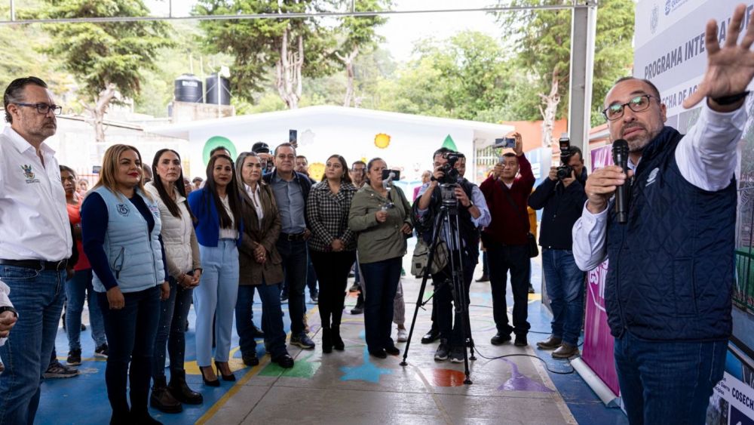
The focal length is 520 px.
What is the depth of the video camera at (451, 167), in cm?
438.3
